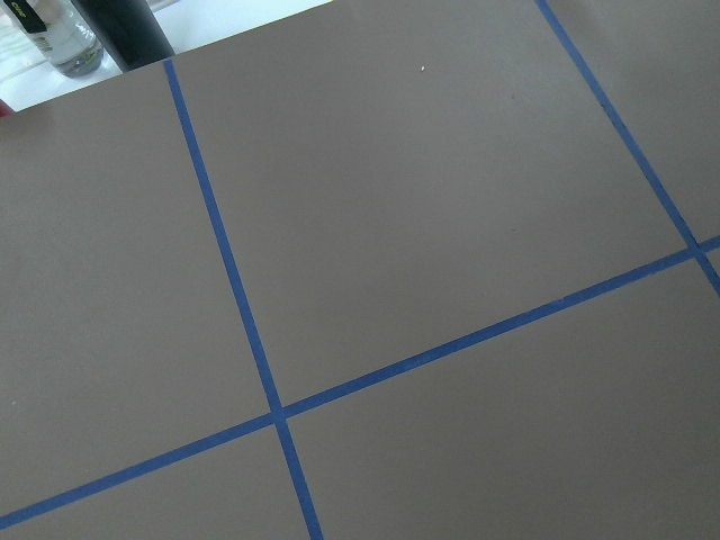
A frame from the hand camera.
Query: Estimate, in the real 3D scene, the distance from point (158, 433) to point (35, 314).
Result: 16.9 centimeters.
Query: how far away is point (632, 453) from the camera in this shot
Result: 42.6 centimeters.
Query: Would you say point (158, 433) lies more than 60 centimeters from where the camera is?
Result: No.
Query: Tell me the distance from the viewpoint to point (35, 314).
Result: 49.0 centimeters.
